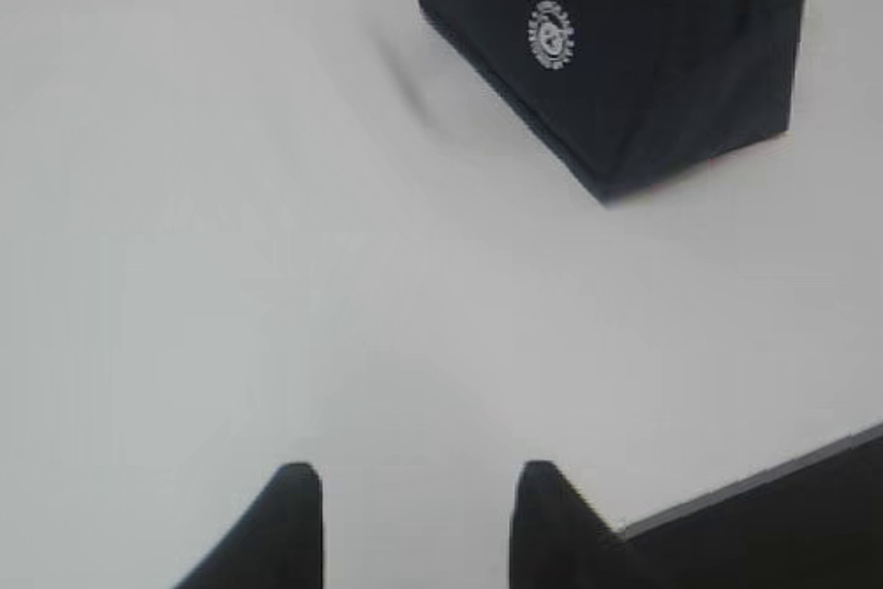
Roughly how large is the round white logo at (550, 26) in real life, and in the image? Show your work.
True size ≈ 3.5 cm
Opposite edges: (550, 0), (550, 69)
Size in pixels = 69 - 0 = 69 px
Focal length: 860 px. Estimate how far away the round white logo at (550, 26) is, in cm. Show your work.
Distance = focal length × true size / size in pixels = 860 × 3.5 / 69 = 43.6 cm
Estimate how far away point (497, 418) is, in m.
0.39
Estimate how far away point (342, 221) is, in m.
0.47
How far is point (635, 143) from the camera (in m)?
0.43
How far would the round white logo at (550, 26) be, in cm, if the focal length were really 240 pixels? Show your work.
Distance = focal length × true size / size in pixels = 240 × 3.5 / 69 = 12.2 cm
